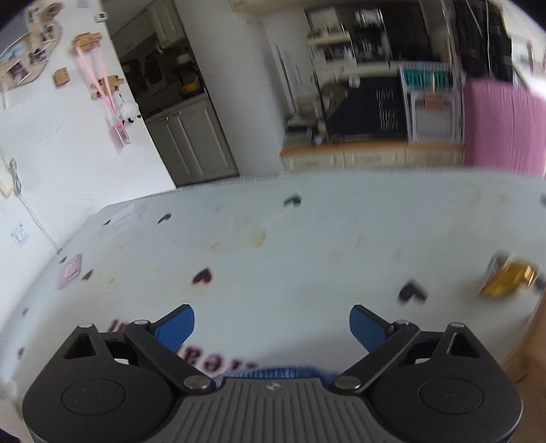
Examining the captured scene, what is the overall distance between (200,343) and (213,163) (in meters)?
2.224

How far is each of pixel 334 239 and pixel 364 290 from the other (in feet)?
0.268

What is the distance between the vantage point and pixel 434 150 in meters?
1.474

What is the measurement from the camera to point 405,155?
1.601 m

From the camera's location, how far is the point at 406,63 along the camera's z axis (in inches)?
45.50

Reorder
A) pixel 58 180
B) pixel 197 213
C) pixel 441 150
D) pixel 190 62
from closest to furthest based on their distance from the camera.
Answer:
pixel 197 213, pixel 58 180, pixel 441 150, pixel 190 62

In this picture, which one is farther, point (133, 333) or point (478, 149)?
point (478, 149)

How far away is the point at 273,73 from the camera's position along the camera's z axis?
5.764 ft

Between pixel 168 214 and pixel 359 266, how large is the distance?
1.258 feet

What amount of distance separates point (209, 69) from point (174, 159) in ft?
3.322

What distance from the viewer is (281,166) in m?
2.029

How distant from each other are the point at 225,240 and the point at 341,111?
172.2cm

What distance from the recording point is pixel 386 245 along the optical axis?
0.258 metres

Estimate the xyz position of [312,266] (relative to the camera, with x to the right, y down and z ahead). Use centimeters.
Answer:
(4.3, 1.9, 26.8)

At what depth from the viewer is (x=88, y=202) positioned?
0.686 meters

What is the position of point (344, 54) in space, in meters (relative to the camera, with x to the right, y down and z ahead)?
(0.503, -1.358, 1.340)

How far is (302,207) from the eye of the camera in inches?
14.03

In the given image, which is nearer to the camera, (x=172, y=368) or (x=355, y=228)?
(x=172, y=368)

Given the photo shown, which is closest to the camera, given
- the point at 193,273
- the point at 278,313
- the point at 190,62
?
the point at 278,313

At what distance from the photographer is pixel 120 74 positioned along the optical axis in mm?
696

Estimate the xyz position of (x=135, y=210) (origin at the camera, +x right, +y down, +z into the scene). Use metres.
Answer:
(-0.334, -0.095, 0.559)

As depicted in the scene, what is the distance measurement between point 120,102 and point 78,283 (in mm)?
733

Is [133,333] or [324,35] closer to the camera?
[133,333]
